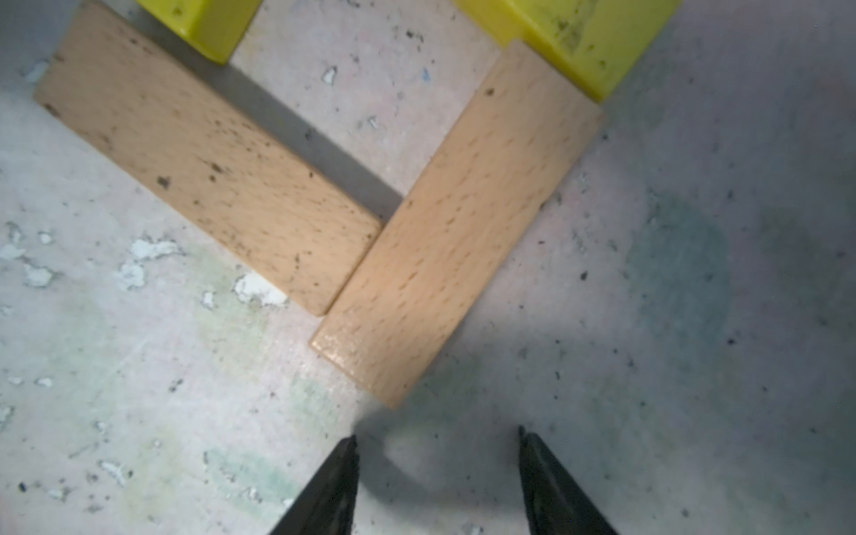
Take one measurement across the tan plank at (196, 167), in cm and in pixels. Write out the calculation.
Physical size ≈ 3.0 cm
Edge pixels: (169, 204), (239, 112)
Size in pixels = √((239 − 169)² + (204 − 112)²) = 116 px
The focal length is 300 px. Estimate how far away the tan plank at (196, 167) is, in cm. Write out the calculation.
Distance from the camera = focal length × physical size ÷ size in pixels = 300 × 3.0 ÷ 116 = 7.8 cm
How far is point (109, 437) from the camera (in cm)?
10.0
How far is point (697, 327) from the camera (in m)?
0.09
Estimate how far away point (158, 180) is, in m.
0.08
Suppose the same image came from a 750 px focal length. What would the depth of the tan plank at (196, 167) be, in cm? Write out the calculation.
Distance from the camera = focal length × physical size ÷ size in pixels = 750 × 3.0 ÷ 116 = 19.4 cm
